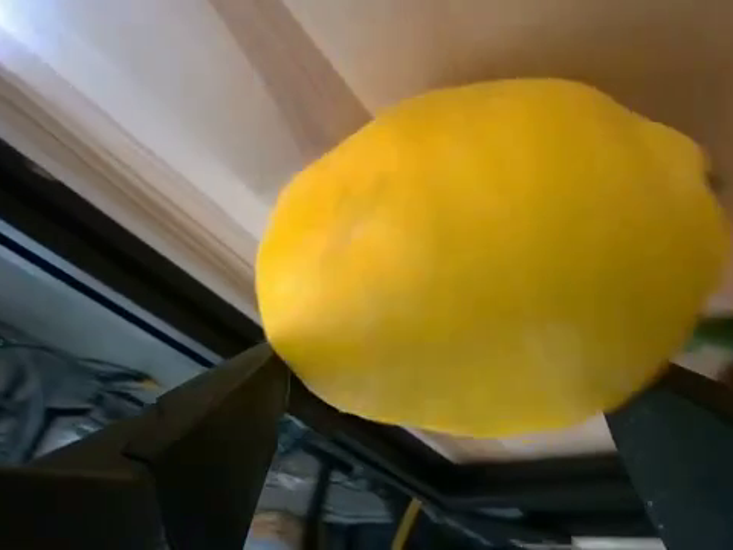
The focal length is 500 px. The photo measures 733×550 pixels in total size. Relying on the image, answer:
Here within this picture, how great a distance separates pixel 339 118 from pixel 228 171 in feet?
0.115

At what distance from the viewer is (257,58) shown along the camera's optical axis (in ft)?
0.329

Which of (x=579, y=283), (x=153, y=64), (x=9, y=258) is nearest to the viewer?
(x=579, y=283)

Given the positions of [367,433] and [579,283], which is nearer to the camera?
[579,283]

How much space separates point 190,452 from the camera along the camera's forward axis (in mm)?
68

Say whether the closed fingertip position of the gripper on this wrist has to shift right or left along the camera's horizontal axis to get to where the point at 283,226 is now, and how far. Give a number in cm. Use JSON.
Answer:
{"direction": "left", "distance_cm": 3.2}

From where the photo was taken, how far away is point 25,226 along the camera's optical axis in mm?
152

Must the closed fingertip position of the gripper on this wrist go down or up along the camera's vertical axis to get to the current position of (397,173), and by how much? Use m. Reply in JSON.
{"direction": "up", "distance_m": 0.035}

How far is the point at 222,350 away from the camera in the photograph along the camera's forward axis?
182 millimetres

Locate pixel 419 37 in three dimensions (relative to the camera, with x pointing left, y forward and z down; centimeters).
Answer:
(-1.0, 8.9, -4.3)

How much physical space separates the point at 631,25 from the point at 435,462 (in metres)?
0.217

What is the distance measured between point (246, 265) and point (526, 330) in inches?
4.07

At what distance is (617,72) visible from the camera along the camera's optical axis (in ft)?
0.278

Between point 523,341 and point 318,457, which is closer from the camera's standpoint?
point 523,341

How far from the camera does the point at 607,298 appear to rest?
65mm

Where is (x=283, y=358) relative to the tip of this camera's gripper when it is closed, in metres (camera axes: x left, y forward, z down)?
(0.033, -0.017, -0.005)

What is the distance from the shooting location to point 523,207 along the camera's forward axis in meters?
0.064

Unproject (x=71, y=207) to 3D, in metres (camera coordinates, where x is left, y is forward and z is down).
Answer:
(0.086, 0.151, -0.020)

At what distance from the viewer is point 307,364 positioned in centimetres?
8.7

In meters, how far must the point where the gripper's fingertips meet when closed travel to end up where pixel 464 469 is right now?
0.166

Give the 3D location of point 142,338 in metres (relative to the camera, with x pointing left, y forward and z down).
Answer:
(0.081, 0.185, 0.023)

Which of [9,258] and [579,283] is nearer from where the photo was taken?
[579,283]

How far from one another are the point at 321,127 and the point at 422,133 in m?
0.041

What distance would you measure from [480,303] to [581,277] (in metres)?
0.014

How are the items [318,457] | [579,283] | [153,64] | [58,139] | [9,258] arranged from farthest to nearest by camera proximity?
1. [318,457]
2. [9,258]
3. [58,139]
4. [153,64]
5. [579,283]

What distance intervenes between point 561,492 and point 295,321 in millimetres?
199

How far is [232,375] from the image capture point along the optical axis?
0.087 metres
